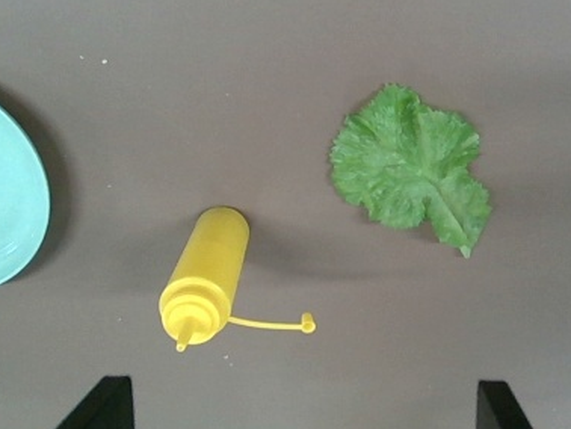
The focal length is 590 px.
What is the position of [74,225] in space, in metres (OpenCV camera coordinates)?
(-0.186, 0.009, 0.543)

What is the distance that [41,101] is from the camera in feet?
1.64

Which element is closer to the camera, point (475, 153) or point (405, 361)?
point (475, 153)

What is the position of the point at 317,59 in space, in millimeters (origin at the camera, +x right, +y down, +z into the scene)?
(27, -126, 468)

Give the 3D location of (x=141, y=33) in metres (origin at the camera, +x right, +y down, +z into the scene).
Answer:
(-0.114, -0.144, 0.472)

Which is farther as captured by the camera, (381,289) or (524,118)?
(381,289)

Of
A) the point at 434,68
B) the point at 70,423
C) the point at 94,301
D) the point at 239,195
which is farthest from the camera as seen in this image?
the point at 94,301

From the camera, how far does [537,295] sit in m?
0.54

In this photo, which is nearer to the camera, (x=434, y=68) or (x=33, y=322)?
(x=434, y=68)

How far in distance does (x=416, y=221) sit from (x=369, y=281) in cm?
8.9

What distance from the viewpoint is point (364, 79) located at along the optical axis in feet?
1.55

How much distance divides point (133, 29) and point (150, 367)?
0.32m

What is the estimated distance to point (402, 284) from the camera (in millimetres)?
544

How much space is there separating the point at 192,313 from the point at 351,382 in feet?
0.85

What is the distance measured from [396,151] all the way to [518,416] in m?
0.37

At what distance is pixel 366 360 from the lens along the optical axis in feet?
1.90

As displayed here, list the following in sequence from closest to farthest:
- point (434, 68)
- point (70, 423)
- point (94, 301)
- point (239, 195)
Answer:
point (70, 423)
point (434, 68)
point (239, 195)
point (94, 301)

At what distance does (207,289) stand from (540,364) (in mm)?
362

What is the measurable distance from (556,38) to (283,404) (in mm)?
432

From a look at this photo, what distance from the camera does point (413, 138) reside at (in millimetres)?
477

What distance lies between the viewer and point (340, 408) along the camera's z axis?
0.60 m

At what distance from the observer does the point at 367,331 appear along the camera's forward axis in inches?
22.29

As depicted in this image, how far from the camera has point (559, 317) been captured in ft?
1.79
